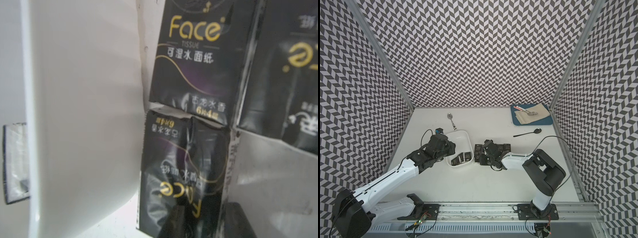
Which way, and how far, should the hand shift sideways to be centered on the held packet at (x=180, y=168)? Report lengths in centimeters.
0.8 centimeters to the left.

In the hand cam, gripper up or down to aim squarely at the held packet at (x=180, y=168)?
Up in the wrist-cam view.

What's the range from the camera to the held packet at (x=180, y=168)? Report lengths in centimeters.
Depth: 8.1 centimeters.

